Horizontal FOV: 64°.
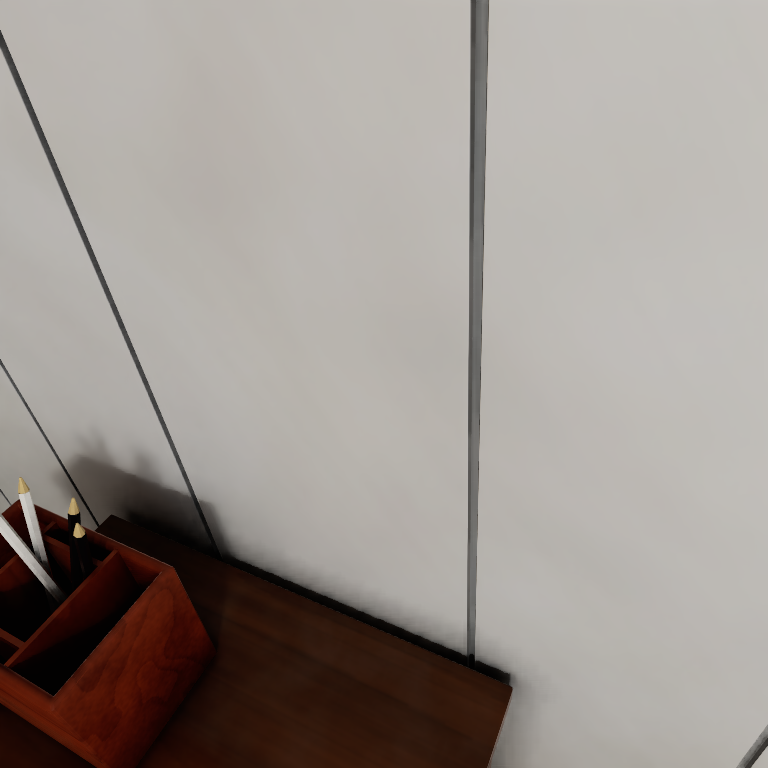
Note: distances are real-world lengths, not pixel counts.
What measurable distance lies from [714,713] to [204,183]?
456mm

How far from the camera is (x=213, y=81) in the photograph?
0.932 ft

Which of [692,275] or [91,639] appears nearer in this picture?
[692,275]

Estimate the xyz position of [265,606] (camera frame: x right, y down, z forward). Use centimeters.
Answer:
(-10.7, 20.0, 55.1)

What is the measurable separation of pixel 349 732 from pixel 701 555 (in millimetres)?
295

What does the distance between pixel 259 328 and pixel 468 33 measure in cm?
20.9

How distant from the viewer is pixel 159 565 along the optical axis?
0.444m

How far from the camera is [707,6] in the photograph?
187 millimetres

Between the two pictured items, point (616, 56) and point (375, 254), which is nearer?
point (616, 56)

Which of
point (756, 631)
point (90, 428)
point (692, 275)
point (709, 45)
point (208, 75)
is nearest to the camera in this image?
point (709, 45)

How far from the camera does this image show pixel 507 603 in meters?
0.435

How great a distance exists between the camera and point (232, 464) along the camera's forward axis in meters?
0.494

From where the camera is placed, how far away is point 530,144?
23.6 centimetres

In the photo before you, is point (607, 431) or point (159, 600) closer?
point (607, 431)

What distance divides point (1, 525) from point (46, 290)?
0.176 m

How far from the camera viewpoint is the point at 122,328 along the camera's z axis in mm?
451

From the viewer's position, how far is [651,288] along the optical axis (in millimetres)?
249

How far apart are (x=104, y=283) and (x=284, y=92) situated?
0.226 meters

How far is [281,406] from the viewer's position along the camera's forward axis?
0.415 meters

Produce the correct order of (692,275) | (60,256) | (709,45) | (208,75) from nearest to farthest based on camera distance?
1. (709,45)
2. (692,275)
3. (208,75)
4. (60,256)

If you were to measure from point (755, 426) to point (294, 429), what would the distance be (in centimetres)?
27.4

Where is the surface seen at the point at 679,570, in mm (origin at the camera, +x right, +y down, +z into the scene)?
(163, 103, 338)

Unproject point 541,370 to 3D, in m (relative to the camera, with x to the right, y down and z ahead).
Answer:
(0.077, -0.007, 0.299)
